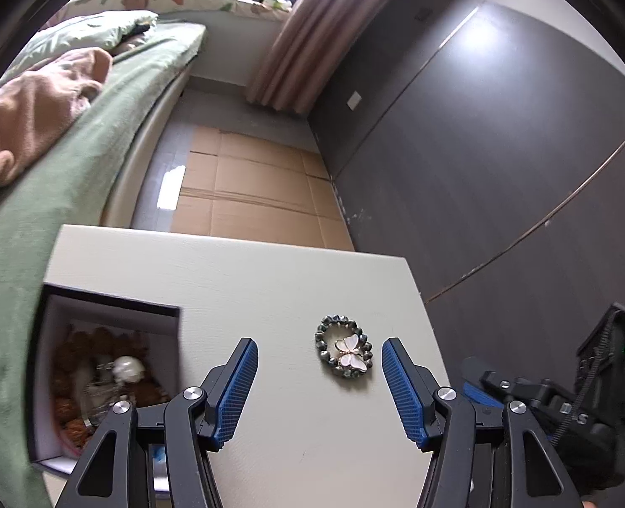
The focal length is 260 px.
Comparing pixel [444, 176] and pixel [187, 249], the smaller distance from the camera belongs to pixel [187, 249].
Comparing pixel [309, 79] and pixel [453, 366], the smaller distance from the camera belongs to pixel [453, 366].
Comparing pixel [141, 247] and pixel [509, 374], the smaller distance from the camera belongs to pixel [141, 247].
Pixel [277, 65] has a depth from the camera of 1.112 metres.
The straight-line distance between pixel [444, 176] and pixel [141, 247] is 0.758 metres.
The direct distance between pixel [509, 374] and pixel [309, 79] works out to 1.604 metres.
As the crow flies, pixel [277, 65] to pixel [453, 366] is 1.526 metres.
